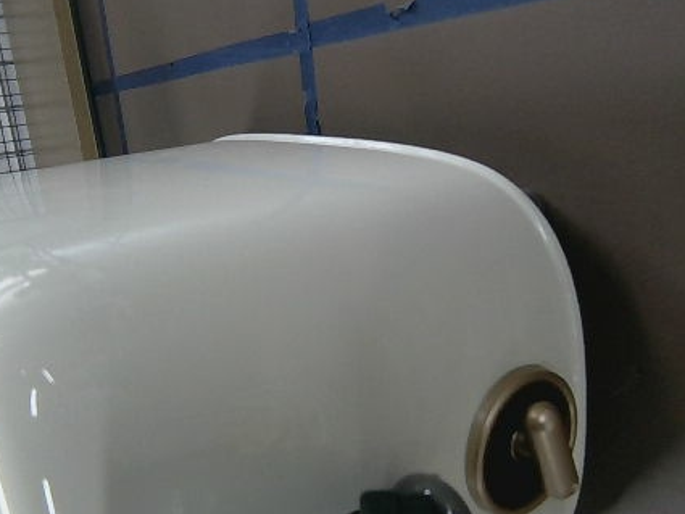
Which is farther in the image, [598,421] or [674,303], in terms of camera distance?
[598,421]

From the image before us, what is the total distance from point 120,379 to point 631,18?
14.9cm

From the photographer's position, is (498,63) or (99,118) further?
(99,118)

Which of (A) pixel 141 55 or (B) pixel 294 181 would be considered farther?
(A) pixel 141 55

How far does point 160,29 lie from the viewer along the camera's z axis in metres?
0.422

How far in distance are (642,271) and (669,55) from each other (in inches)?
2.20

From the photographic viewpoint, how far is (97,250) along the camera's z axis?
0.162 m

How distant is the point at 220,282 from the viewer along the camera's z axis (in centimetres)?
16.2

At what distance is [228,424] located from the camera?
152 mm

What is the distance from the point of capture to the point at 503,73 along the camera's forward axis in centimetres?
22.6

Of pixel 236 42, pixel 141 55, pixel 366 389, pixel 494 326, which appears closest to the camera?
pixel 366 389

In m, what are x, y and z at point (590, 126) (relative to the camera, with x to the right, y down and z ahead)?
(0.068, -0.036, 0.205)

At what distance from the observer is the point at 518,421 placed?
0.189 metres

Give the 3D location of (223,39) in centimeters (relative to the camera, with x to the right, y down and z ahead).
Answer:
(-5.8, -10.5, 36.4)

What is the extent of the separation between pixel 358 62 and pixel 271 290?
0.470ft

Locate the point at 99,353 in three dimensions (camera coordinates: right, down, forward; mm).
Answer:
(-48, 19, 147)

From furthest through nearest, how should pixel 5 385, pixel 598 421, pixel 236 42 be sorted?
pixel 236 42, pixel 598 421, pixel 5 385

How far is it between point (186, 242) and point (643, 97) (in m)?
0.119

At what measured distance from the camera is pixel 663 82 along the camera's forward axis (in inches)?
7.29

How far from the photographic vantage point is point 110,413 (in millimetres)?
143

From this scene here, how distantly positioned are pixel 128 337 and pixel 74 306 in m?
0.012

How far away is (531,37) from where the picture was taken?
21.5 centimetres

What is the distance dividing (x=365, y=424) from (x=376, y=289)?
0.031 meters
